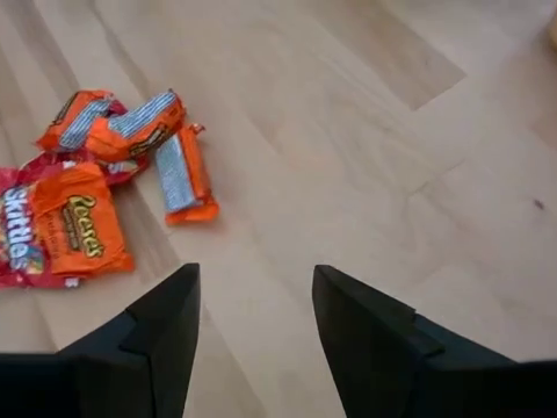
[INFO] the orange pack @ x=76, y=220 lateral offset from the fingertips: left: 10.6 cm
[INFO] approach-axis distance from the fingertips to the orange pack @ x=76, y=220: 12.5 cm
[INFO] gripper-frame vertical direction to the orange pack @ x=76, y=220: down
